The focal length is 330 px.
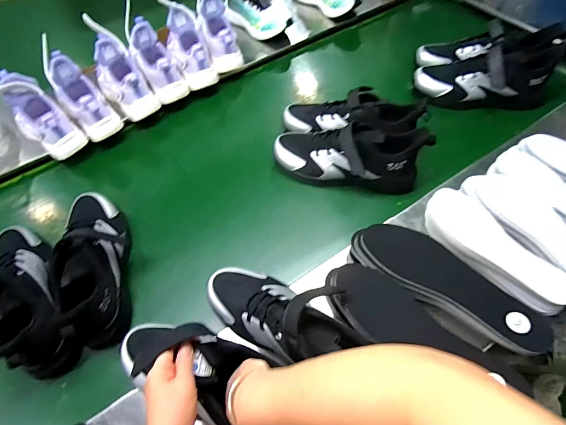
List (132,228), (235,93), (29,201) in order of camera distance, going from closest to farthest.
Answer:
(132,228) → (29,201) → (235,93)

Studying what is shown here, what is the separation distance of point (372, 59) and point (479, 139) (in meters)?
0.373

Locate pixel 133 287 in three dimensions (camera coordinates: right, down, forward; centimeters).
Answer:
(-27.0, 13.5, 57.2)

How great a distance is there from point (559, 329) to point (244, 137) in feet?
3.036

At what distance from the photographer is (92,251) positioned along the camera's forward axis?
0.512 meters

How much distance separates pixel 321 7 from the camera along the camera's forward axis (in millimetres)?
962

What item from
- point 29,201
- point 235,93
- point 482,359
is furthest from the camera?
point 235,93

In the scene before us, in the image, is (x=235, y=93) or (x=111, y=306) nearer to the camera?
(x=111, y=306)

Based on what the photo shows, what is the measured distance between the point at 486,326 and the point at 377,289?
143mm

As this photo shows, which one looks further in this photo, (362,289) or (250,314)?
(362,289)

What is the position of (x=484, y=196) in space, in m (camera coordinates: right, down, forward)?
(0.349, -0.029, 0.590)

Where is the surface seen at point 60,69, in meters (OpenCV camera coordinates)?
(-0.492, -0.315, 0.679)

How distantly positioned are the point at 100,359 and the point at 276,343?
304mm

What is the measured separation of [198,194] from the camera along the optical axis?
0.686 metres

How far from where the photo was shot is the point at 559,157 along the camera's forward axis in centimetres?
63.5

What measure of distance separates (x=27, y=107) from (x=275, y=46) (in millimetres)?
655

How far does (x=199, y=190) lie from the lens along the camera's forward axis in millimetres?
694

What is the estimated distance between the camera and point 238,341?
1.688 feet

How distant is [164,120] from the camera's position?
0.791 metres

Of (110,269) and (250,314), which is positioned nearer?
(250,314)

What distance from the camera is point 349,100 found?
658 millimetres

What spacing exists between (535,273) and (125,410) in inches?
24.52

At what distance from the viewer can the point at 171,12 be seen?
0.758m
